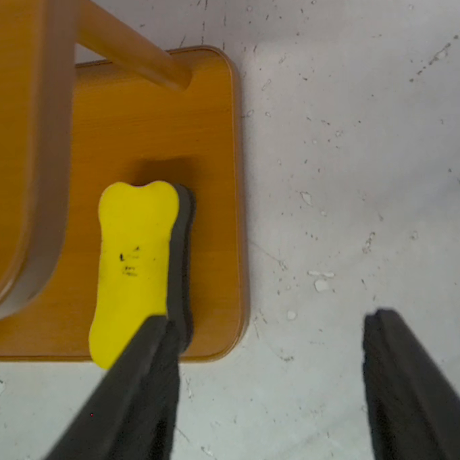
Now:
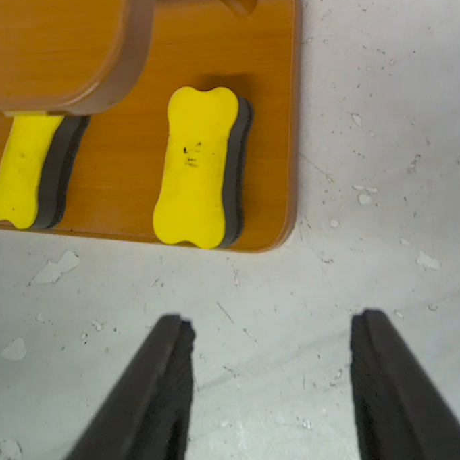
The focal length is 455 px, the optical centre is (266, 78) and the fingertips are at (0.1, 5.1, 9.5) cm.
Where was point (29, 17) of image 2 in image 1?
out of view
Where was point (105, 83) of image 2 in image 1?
[10, 291]
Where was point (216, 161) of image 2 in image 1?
[158, 268]
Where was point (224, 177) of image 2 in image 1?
[168, 285]
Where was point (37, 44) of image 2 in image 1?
out of view
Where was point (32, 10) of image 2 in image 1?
out of view
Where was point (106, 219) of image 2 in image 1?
[33, 338]
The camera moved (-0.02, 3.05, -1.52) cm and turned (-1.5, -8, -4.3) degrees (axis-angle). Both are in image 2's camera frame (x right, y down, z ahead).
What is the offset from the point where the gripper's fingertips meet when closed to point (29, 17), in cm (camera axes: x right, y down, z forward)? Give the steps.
In image 1: out of view, so can't triangulate
Estimated depth ≈ 11.6 cm
Right of the camera ≈ -6.1 cm
Down from the camera ≈ -1.4 cm
From the fingertips = (right, down, depth) − fingertips = (-6.1, -1.4, 11.6) − (0.1, 5.1, 9.5) = (-6.2, -6.5, 2.1) cm
Is that point where the fingertips would close? no
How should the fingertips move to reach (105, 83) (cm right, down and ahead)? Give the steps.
In image 1: (10, 291)
Lens distortion: small
With the camera's turn undone = (10, 291) rotated by (1.5, 8, 4.3) degrees = (77, 247)
Parallax in y = 247 − 83 = 164 px
Pixels from centre = 247 − 78 = 169 px
Depth = (focal length × move down − pixels from centre × move ahead) / parallax = (455 × 3.05 − 169 × (-1.52)) / 164 = (1387.75 − (-256.88)) / 164 = 1644.63 / 164 = 10.0 cm
Right of the camera = (x − centre x) × depth / focal length = (105 − 266) × 10.0 / 455 = -3.5 cm
Down from the camera = (y − centre y) × depth / focal length = (83 − 78) × 10.0 / 455 = 0.1 cm
From the fingertips = (right, down, depth) − fingertips = (-3.5, 0.1, 10.0) − (0.1, 5.1, 9.5) = (-3.6, -5.0, 0.5) cm
Is that point where the fingertips would close? no
